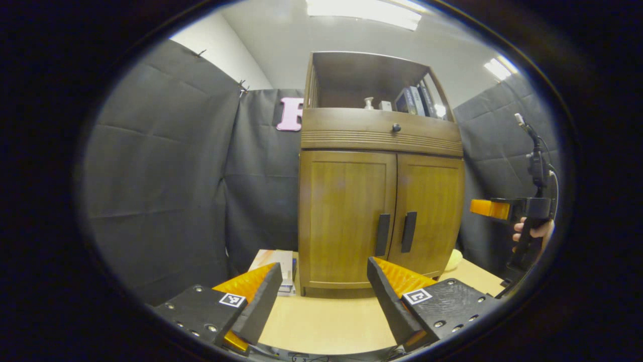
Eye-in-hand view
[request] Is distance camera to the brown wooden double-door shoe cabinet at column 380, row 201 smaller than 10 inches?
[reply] No.
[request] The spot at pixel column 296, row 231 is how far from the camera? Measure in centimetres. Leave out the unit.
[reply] 100.7
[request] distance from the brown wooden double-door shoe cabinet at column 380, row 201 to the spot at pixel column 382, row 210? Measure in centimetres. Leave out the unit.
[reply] 3.4
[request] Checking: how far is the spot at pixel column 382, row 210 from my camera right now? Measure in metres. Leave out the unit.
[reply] 0.452
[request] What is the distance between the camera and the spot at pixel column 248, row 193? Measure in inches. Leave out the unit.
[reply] 38.4
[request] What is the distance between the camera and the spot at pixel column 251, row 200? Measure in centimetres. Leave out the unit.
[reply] 97.8
